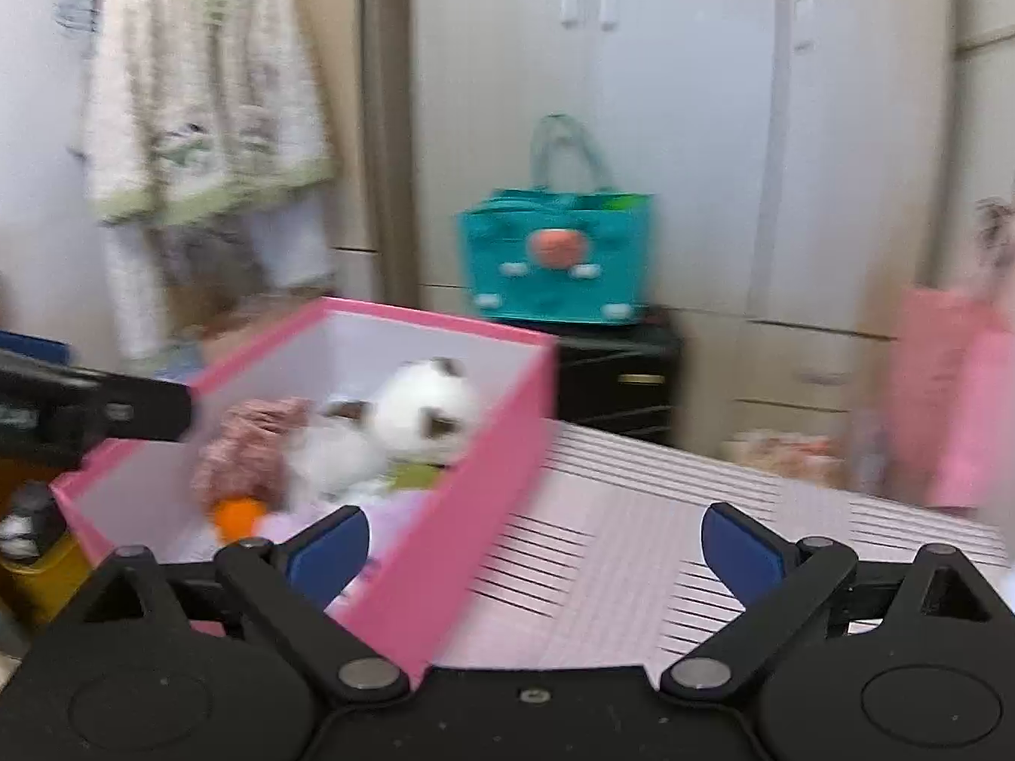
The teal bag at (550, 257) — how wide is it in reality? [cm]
30.9
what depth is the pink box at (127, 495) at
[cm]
28.1
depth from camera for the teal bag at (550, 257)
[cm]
88.1
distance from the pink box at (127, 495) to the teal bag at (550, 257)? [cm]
71.7
